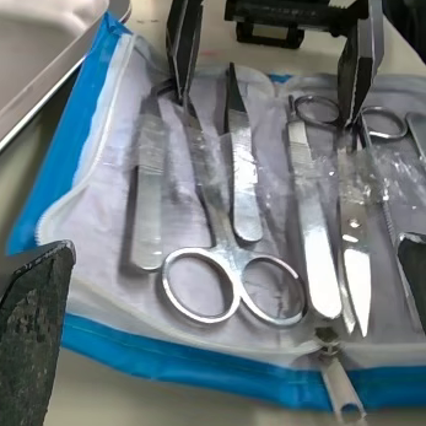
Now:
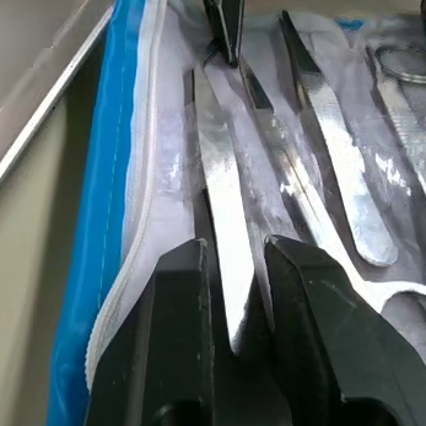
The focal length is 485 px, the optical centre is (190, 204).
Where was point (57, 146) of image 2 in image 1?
[32, 148]
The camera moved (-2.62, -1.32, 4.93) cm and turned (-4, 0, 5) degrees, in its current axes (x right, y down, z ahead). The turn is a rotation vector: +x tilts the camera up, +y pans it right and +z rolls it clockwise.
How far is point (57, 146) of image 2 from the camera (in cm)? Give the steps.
Match in image 1: (32, 148)
Lens distortion: small
Corrected for the turn = (32, 148) rotated by (4, 0, -5) degrees = (25, 128)
Parallax in x = 25 - 57 = -32 px
Pixels from centre = 25 - 190 = -165 px
Depth = (focal length × move right - pixels from centre × move ahead) / parallax = (485 × (-2.62) - (-165) × 4.93) / (-32) = (-1270.7 - (-813.45)) / (-32) = -457.25 / (-32) = 14.3 cm
